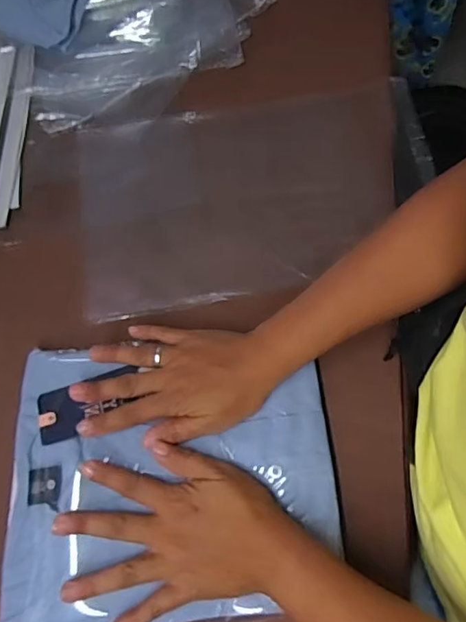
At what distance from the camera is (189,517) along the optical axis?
1.287 feet

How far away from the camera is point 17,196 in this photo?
1.778 feet

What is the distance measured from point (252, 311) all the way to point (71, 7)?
1.460ft

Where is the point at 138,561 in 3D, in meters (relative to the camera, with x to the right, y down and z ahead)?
(-0.068, 0.177, 0.394)

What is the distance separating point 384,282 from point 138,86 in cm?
38.8

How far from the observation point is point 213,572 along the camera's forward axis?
0.384 m

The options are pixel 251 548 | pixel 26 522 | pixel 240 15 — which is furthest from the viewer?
pixel 240 15

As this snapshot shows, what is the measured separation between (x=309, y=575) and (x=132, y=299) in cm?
27.9

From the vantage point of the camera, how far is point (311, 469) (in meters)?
0.425

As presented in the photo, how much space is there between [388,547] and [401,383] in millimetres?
131

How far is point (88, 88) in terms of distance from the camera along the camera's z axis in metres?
0.568

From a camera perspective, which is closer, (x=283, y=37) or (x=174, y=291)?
(x=174, y=291)

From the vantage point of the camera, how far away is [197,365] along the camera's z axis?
0.432m

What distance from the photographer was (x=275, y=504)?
40.5 cm

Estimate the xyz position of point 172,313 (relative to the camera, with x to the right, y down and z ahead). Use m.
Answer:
(-0.059, 0.000, 0.497)

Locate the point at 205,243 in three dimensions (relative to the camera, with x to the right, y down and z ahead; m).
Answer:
(-0.029, -0.073, 0.520)

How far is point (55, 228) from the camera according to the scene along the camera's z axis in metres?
0.523

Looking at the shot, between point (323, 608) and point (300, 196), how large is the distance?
1.193ft

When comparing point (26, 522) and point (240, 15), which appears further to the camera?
point (240, 15)

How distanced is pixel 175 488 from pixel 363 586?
0.146 m

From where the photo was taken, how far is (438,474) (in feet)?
1.133

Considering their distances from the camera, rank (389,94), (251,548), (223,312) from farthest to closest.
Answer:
(389,94) → (223,312) → (251,548)

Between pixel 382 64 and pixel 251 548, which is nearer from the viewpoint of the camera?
pixel 251 548
